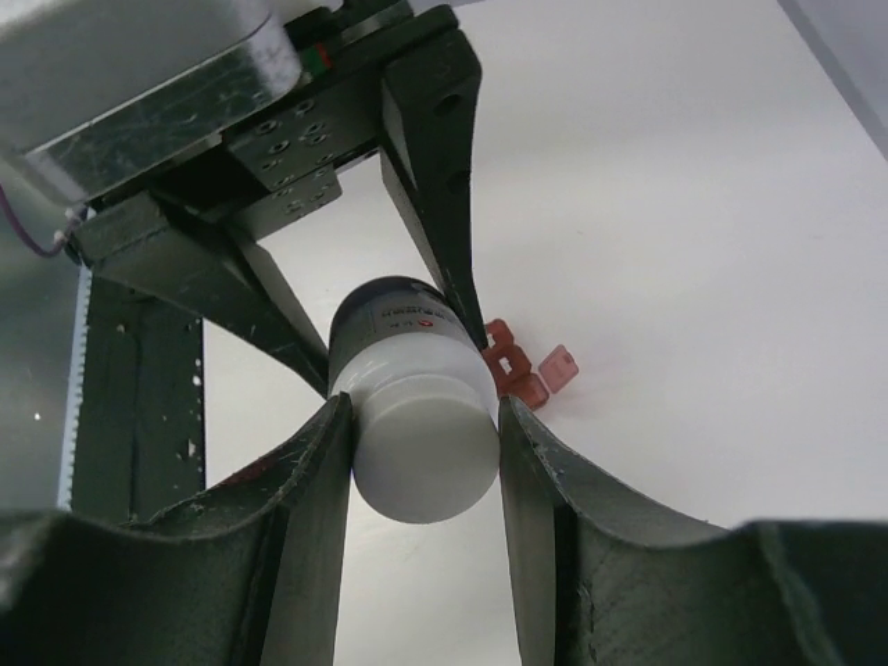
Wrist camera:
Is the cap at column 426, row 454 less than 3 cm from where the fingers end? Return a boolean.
true
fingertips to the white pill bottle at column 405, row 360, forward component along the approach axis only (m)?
about 0.010 m
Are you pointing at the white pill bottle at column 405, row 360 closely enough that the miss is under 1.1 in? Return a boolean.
true
